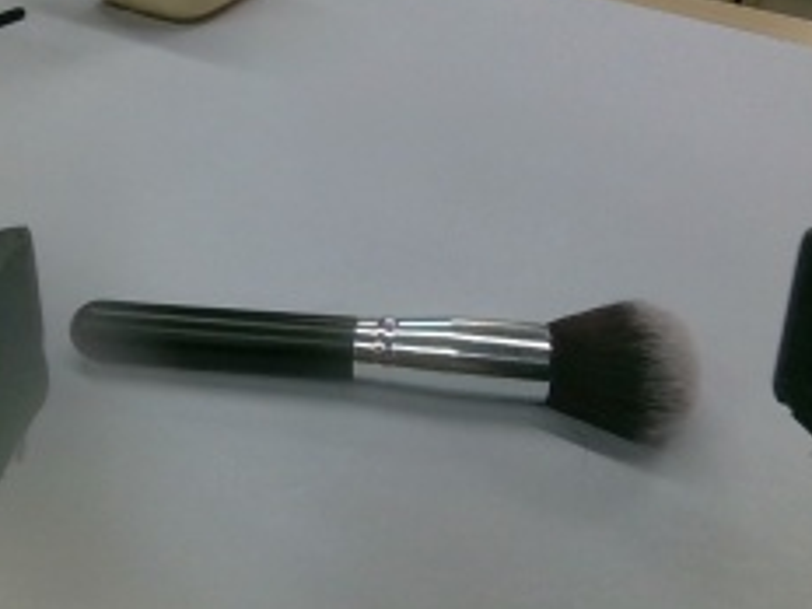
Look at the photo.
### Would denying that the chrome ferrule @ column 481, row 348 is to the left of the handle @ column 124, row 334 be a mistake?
no

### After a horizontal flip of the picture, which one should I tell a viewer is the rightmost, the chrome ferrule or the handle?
the handle

